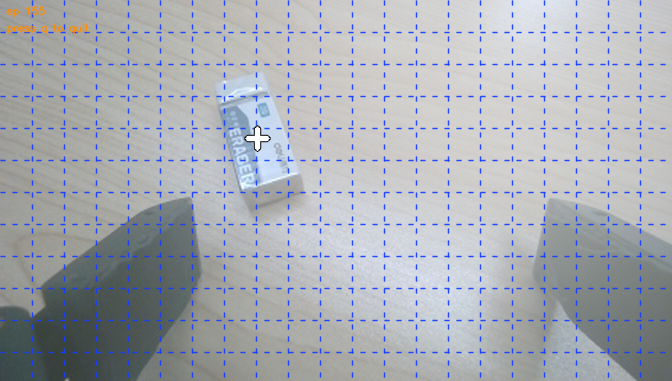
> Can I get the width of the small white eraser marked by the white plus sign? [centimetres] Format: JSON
{"result_cm": 1.7}
